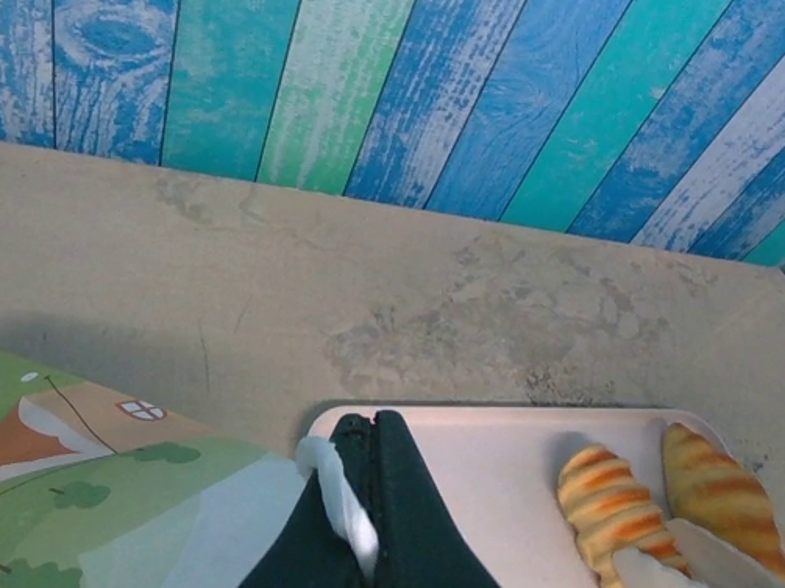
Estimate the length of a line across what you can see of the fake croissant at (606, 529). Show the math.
Real size ~ 6.1 cm
Edges: (578, 545), (655, 504)
Apparent size = sqrt((655 - 578)**2 + (545 - 504)**2) = 87 px
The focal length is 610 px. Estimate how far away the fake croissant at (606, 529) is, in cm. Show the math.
Depth = focal length * real size / apparent size = 610 * 6.1 / 87 = 42.8 cm
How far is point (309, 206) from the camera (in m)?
0.602
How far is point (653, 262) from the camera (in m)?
0.722
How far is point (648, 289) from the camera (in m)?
0.682
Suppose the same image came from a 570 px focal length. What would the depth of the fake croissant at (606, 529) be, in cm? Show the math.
Depth = focal length * real size / apparent size = 570 * 6.1 / 87 = 40.0 cm
